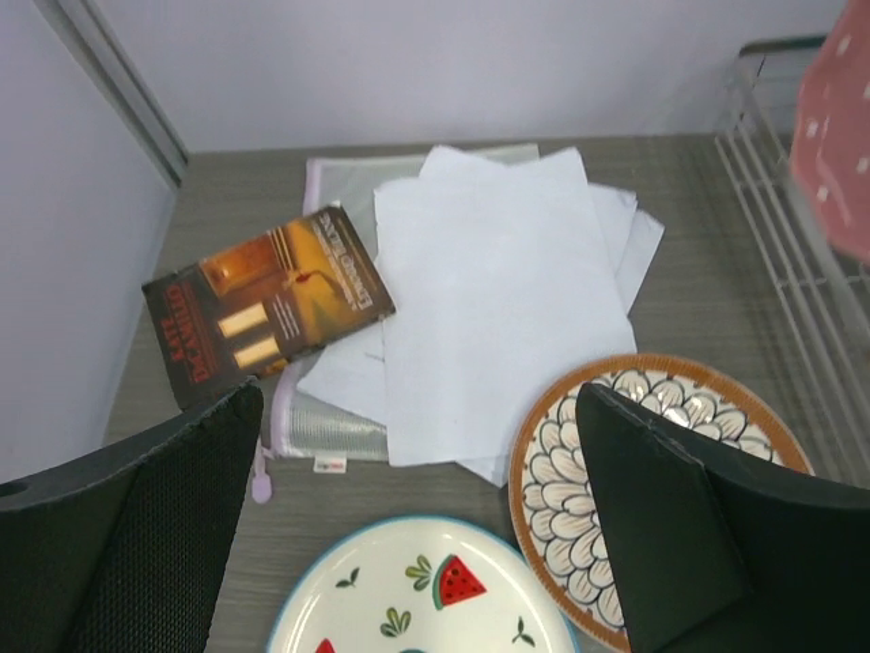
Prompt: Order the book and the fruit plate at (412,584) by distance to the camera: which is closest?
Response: fruit plate

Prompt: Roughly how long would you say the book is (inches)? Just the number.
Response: 7.7

